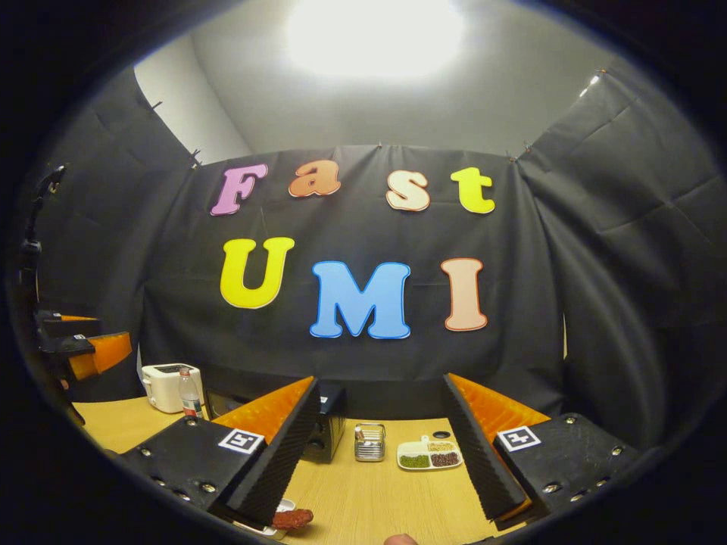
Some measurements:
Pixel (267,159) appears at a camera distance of 110.7 cm.
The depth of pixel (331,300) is 83.8 cm.
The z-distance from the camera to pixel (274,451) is 6.4 cm.
